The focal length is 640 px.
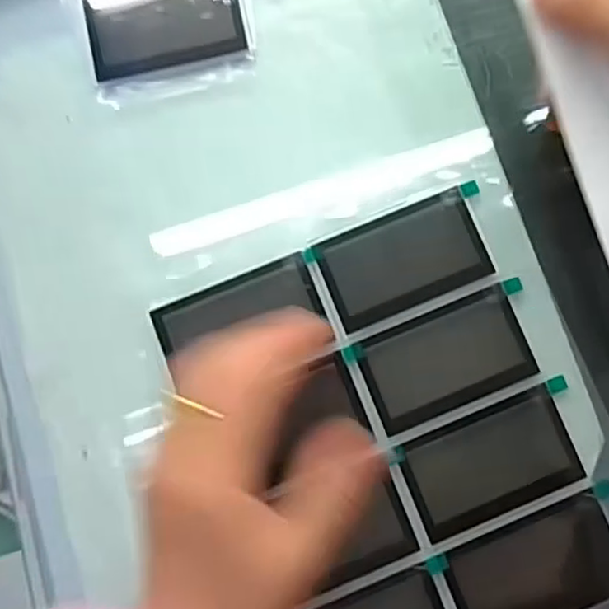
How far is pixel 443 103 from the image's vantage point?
35.4 centimetres

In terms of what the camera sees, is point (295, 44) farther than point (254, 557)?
Yes

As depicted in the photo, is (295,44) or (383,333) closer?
(383,333)

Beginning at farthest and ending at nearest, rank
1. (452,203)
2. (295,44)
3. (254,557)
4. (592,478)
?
(295,44) > (452,203) > (592,478) > (254,557)

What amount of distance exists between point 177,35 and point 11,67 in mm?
99

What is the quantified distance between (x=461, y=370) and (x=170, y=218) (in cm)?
17.7

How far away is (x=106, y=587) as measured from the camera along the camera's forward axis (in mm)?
345

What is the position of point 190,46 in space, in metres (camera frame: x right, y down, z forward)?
(-0.055, -0.144, 0.394)

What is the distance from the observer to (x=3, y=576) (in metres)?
0.355

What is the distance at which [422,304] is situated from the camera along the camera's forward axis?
33.3 centimetres

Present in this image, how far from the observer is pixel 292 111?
37.6cm

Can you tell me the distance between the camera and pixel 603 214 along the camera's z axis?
0.835 feet

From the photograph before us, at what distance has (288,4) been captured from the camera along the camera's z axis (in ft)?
1.265

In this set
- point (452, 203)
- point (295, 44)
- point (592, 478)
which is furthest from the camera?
point (295, 44)

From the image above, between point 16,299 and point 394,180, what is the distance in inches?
8.27

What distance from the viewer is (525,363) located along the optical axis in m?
0.310

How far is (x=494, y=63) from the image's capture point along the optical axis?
35.0 cm

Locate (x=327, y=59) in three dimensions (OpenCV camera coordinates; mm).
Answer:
(20, -138, 376)

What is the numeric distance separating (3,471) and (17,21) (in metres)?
0.265

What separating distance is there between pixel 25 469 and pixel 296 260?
17.4 cm

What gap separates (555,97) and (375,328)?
144 mm

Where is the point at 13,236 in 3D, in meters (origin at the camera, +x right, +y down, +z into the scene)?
(-0.145, -0.035, 0.393)
